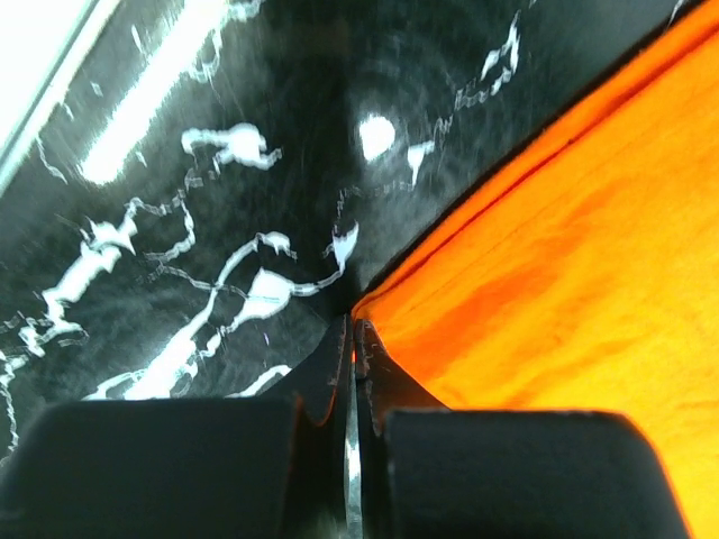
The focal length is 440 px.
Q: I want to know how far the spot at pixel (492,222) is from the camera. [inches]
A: The camera is 5.3 in from the spot at pixel (492,222).
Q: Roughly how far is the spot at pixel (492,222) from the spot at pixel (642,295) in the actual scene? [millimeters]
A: They're about 75 mm apart.
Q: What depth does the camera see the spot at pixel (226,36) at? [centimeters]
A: The depth is 9.9 cm.
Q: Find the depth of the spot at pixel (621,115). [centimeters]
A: Looks like 12.1 cm.
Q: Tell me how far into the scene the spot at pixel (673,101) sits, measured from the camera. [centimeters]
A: About 12.1 cm from the camera.
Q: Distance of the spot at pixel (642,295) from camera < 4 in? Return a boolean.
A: false
